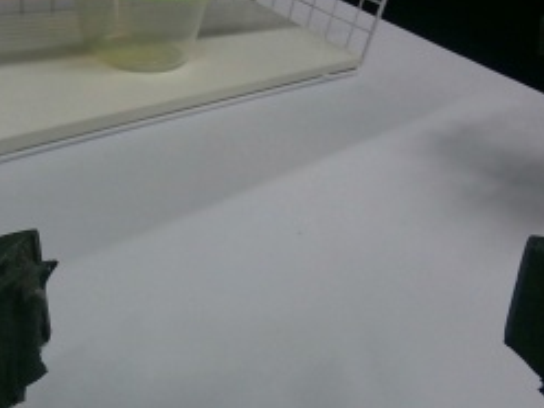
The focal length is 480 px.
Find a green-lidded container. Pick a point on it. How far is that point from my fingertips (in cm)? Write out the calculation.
Where the fingertips would meet: at (273, 266), depth ≈ 11.4 cm
Green-lidded container: at (141, 7), depth ≈ 29.8 cm
Ahead = object depth - fingertip depth = 29.8 - 11.4 = 18.4 cm
Right of the fingertips ≈ -6.7 cm
Down from the fingertips ≈ -15.0 cm
Distance = sqrt(ahead^2 + right^2 + down^2) = sqrt(18.4^2 + (-6.7)^2 + (-15.0)^2) = 24.7 cm
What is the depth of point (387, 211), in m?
0.292
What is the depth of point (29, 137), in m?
0.257
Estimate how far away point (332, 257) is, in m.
0.249
